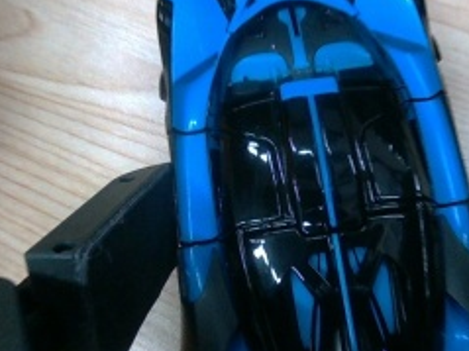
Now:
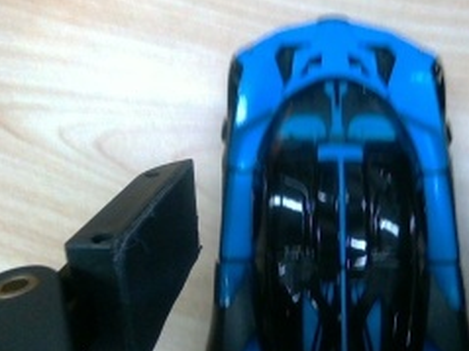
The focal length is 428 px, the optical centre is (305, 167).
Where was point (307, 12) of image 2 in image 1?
out of view
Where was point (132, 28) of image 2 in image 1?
out of view
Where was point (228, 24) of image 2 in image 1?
out of view
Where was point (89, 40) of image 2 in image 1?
out of view
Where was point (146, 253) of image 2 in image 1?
on the gripper
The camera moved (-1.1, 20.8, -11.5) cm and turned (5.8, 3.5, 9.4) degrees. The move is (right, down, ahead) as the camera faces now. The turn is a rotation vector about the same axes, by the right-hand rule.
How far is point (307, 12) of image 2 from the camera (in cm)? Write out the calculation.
Same point in image 1: out of view, so can't triangulate
Depth: about 17.2 cm
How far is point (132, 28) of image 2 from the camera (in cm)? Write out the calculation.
Same point in image 1: out of view, so can't triangulate
Depth: about 17.1 cm
